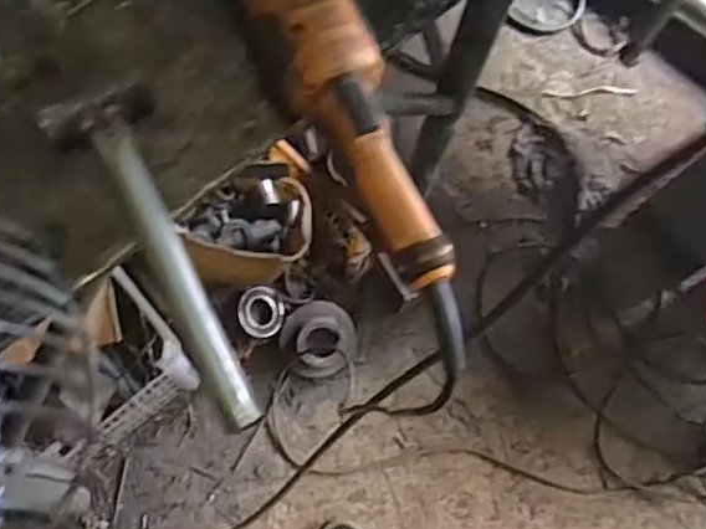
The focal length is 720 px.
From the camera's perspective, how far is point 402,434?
4.249 feet

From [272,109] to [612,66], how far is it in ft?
4.034

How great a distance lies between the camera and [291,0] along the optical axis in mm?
446

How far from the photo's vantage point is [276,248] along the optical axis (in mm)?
1194

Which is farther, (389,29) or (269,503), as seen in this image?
(269,503)

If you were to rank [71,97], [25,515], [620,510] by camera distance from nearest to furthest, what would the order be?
[71,97] → [25,515] → [620,510]

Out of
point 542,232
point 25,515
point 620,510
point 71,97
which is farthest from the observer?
point 542,232

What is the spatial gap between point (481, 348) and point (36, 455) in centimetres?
79.1

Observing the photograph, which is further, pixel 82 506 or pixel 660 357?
pixel 660 357

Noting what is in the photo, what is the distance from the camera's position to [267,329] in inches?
49.91

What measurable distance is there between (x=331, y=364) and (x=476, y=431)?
284mm

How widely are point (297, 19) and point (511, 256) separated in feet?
3.225

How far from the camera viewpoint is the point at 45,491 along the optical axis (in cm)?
115.4

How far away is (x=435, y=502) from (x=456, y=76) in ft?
2.434

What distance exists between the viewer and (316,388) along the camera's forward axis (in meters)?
1.288

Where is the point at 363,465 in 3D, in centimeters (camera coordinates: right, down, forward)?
(1.7, 35.7, 127.4)

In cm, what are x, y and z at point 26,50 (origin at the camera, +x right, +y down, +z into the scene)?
(-22.7, -14.9, 49.0)

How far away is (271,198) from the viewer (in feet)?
4.090

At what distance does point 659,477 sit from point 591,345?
0.834 ft

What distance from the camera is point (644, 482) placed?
4.318ft

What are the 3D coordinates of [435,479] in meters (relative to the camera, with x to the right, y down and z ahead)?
(0.143, 0.381, 1.279)

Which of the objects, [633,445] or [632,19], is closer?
[633,445]

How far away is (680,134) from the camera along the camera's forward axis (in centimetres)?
144.4
